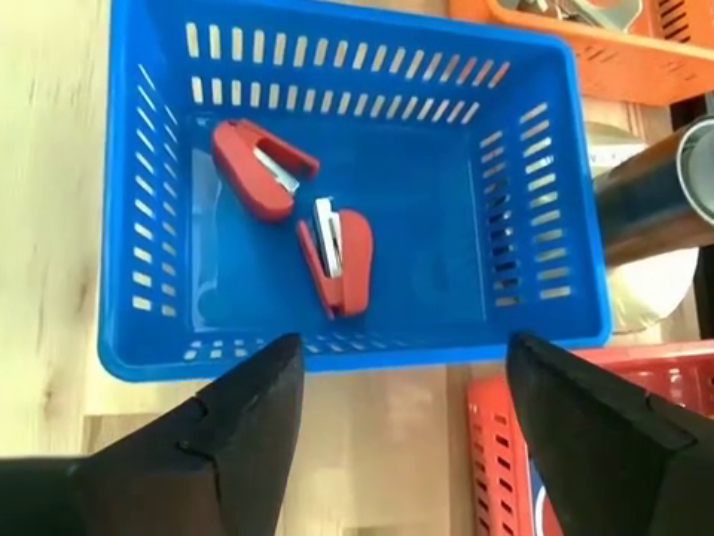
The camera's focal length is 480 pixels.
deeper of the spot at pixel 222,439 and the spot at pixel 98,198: the spot at pixel 98,198
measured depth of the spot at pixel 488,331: 0.19 meters
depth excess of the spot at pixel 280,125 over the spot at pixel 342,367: 0.07 meters
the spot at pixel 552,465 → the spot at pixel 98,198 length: 0.17 meters
